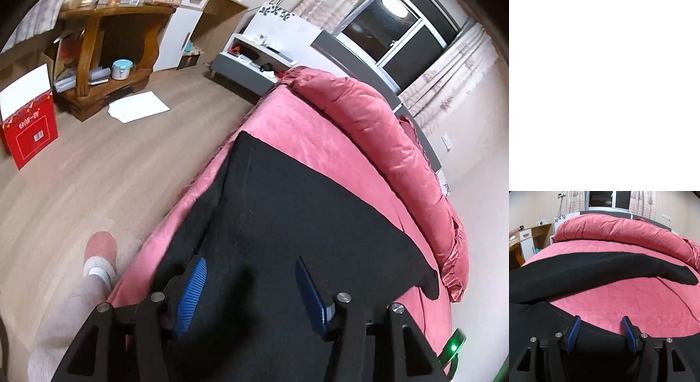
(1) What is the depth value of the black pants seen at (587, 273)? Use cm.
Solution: 16.1
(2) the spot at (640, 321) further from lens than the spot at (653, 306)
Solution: no
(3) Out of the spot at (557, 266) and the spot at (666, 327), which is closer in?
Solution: spot at (666, 327)
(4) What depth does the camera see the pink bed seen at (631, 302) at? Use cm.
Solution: 15.0
